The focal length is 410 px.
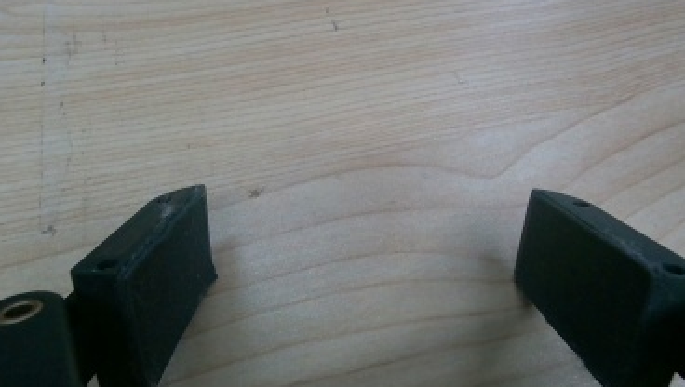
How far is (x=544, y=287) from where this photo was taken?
0.084m

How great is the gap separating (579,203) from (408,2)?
0.339 ft

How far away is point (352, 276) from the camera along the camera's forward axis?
4.05 inches

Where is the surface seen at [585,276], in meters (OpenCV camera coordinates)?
(0.043, 0.015, 0.073)

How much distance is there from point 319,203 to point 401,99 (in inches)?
1.77

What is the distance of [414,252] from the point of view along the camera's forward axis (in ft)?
0.349

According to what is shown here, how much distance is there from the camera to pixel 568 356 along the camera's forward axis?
0.096 metres

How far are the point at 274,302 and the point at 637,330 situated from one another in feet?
0.237

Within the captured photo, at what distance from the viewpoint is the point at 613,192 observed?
117 millimetres

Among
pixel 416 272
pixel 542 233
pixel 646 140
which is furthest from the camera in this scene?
pixel 646 140

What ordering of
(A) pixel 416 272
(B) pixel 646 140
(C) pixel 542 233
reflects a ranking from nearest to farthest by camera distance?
(C) pixel 542 233, (A) pixel 416 272, (B) pixel 646 140

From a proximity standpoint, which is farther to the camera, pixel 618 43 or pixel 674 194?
pixel 618 43

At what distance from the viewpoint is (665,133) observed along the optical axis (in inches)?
5.01

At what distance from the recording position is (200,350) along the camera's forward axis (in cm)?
9.3

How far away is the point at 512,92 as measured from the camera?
133 millimetres

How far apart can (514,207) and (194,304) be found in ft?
0.284

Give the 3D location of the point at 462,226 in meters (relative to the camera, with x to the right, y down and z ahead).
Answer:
(0.032, 0.009, 0.111)

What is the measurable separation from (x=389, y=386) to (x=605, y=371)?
4.3 centimetres

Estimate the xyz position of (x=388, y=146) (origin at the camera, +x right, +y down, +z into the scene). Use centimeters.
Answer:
(1.3, -1.4, 12.2)

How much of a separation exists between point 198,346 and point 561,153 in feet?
0.374

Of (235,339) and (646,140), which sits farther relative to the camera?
(646,140)

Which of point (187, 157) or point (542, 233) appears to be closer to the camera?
point (542, 233)

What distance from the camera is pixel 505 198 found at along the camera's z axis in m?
0.115
